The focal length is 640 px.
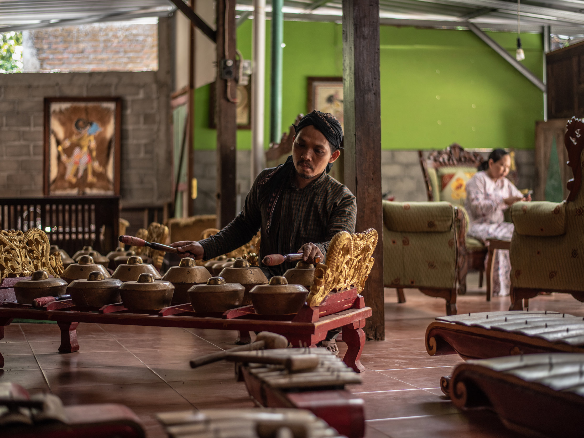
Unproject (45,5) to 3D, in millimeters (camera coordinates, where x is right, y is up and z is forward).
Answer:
(-3247, 2802, 8376)

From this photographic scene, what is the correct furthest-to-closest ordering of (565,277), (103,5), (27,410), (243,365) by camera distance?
(103,5) > (565,277) > (243,365) > (27,410)

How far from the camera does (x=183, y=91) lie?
27.8 ft

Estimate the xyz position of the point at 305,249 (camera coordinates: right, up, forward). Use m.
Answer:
(0.05, -0.12, 2.63)

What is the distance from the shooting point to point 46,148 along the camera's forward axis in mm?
9517

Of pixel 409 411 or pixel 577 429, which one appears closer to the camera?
pixel 577 429

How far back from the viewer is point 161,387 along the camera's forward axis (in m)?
2.56

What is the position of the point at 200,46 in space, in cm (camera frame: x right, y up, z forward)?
(-112, 210, 775)

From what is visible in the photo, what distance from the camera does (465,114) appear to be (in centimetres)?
980

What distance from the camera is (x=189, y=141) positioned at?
7965mm

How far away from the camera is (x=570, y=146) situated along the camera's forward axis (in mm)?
3968

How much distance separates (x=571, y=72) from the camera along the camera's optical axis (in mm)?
9483

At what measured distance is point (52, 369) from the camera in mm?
2872

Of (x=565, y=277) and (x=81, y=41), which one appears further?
(x=81, y=41)

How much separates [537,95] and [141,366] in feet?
28.8

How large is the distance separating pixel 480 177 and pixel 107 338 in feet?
13.5

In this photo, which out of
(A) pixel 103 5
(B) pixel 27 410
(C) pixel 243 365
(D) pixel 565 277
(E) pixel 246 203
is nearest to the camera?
(B) pixel 27 410

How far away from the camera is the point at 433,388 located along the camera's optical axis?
2607 mm

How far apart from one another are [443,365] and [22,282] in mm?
1968

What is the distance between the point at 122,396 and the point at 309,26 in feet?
25.6

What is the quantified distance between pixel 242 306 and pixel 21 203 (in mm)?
3454

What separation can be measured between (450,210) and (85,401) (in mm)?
3026
